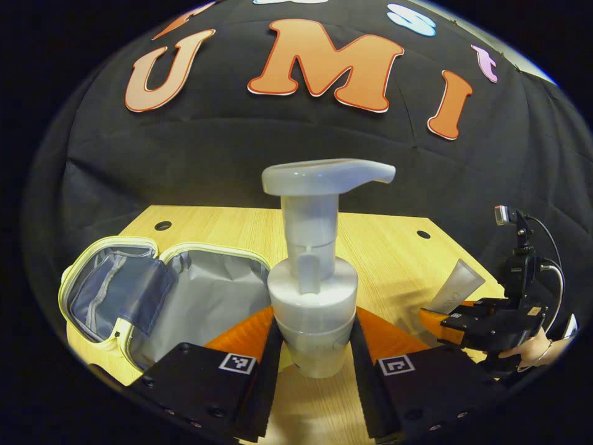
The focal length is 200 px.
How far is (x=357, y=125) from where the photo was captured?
0.488 meters

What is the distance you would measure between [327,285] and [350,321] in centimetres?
3.4

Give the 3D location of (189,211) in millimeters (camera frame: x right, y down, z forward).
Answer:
(-378, -47, 627)

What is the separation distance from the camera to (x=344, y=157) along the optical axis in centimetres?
55.8

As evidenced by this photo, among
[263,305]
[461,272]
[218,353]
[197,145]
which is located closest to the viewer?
[218,353]

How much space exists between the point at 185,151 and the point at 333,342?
61.7 centimetres

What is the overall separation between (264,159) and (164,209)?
0.425 metres

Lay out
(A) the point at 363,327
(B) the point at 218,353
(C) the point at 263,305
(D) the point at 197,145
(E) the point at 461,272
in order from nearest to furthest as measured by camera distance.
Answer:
1. (B) the point at 218,353
2. (A) the point at 363,327
3. (E) the point at 461,272
4. (C) the point at 263,305
5. (D) the point at 197,145

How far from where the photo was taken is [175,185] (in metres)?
0.574

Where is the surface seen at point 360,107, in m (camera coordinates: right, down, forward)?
(0.168, -0.368, 0.447)

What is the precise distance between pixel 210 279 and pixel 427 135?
2.577 feet

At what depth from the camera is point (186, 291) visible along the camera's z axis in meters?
0.336

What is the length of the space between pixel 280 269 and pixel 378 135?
0.580 m

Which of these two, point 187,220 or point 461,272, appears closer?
point 461,272

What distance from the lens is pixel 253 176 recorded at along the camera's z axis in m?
0.587

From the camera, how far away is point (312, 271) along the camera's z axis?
0.081m

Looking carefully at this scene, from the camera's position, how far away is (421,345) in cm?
6.6

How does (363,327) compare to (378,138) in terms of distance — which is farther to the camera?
(378,138)

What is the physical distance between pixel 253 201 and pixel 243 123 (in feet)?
0.979

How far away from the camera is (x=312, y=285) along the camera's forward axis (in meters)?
0.084

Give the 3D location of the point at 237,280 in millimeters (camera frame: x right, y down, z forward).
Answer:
(-127, 138, 388)

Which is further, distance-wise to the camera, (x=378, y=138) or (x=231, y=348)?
(x=378, y=138)

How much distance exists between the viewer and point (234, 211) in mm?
661
